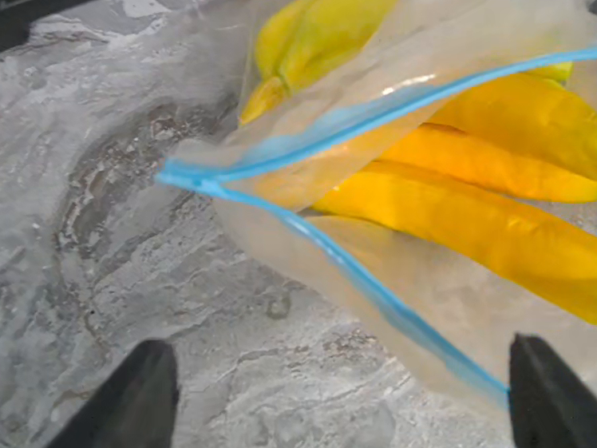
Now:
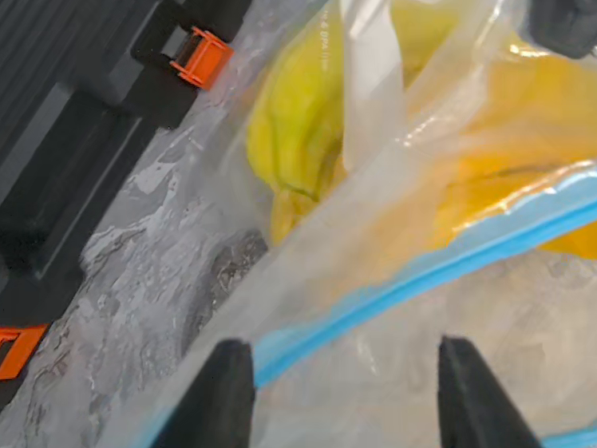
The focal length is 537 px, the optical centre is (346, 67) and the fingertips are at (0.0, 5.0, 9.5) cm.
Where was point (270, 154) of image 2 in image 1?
[281, 46]
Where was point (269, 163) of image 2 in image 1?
[275, 52]
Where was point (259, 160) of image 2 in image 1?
[266, 46]
